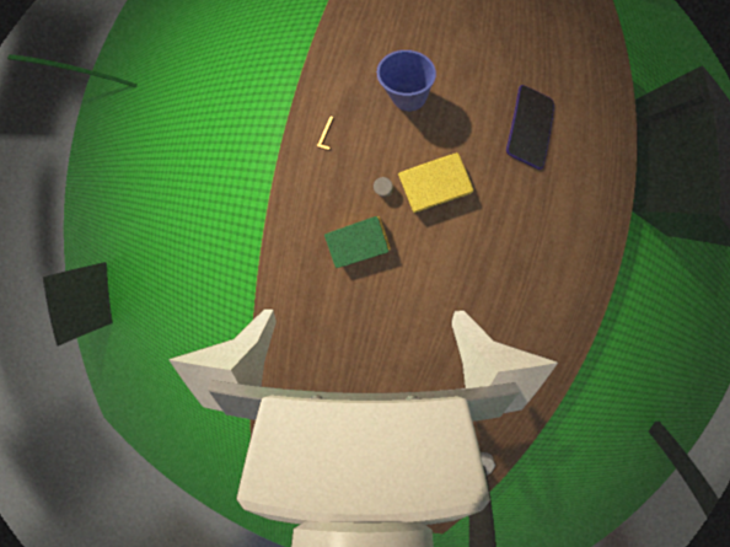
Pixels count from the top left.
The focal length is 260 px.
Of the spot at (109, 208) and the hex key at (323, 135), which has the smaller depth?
the hex key at (323, 135)
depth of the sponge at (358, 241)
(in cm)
Maybe 39.7 centimetres.
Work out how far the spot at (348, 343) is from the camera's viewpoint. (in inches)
That's 18.4 inches.
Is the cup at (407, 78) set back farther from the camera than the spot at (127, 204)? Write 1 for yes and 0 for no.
0
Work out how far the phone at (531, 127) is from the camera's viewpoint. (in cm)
That's 32.8 centimetres.
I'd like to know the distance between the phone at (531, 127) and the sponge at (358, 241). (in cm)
35.0 centimetres or so.
